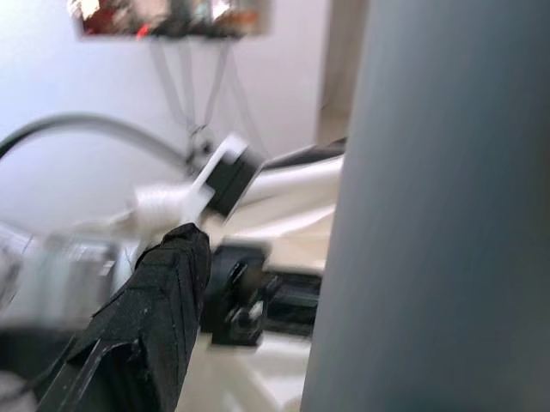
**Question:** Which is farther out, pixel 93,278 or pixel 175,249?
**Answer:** pixel 93,278

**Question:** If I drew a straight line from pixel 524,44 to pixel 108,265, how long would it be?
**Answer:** about 17.9 centimeters

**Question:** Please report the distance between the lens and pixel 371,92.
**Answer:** about 5.8 centimeters

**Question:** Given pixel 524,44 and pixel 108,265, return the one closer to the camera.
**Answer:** pixel 524,44

